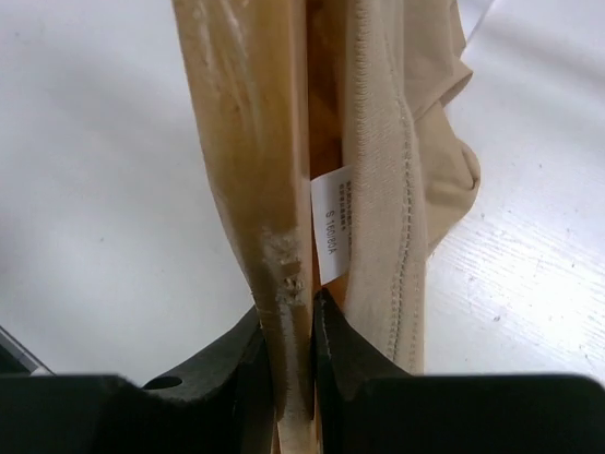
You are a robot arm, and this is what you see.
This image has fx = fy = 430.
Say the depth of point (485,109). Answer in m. About 0.368 meters.
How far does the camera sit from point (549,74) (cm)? About 36.6 centimeters.
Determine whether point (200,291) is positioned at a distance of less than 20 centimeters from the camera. No.
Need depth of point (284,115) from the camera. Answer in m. About 0.088 meters.
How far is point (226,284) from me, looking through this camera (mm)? About 367 millimeters.
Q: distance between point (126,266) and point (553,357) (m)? About 0.357 meters.
